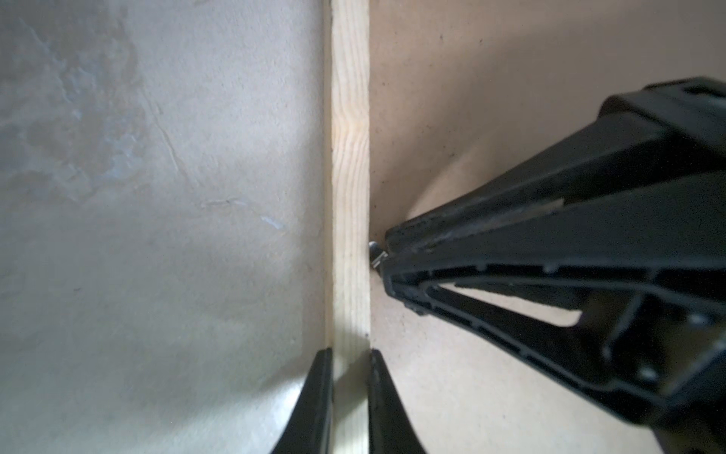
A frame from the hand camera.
Input: Find how much the wood strip is above or below the end effector axis, per the wrist camera.
Options: 0.047 m down | 0.047 m up
Output: 0.047 m up
Input: What is the remaining forward travel for the fingers to reach the wood strip?
Options: 0.013 m | 0.007 m | 0.024 m | 0.046 m
Output: 0.024 m
Input: Looking at the image, how far left or right of the fingertips is the wood strip? I need it in m.
Output: 0.002 m left.
